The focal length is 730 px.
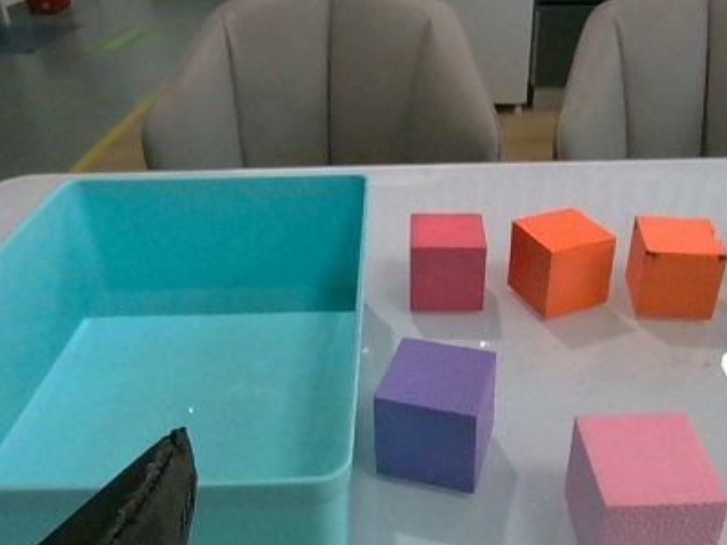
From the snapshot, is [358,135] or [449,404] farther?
[358,135]

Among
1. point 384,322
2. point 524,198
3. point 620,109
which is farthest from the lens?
point 620,109

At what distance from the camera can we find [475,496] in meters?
0.41

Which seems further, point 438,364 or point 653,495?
point 438,364

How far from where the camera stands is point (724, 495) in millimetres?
323

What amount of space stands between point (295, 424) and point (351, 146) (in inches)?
25.53

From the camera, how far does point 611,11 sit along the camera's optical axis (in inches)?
39.39

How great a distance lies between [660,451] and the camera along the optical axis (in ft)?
1.14

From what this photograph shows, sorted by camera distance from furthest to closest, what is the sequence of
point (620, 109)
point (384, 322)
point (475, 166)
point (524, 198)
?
point (620, 109) → point (475, 166) → point (524, 198) → point (384, 322)

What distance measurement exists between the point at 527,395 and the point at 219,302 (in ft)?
0.85

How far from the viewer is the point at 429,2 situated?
3.323ft

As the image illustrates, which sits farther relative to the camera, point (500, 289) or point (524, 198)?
point (524, 198)

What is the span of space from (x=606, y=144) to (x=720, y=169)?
7.44 inches

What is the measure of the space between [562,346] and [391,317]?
0.13 m

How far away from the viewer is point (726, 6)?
1.00m

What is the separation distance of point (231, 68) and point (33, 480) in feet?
2.34

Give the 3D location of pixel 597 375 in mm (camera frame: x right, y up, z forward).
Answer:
(165, -73, 504)

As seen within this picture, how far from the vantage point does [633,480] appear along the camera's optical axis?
0.33 m

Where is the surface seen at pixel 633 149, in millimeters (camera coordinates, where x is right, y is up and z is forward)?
(383, 174, 1006)

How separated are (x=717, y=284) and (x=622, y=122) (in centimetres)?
51.9

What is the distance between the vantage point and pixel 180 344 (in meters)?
0.55

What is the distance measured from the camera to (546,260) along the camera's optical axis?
537 millimetres

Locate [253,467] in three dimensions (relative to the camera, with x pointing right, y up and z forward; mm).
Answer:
(-66, -118, 442)
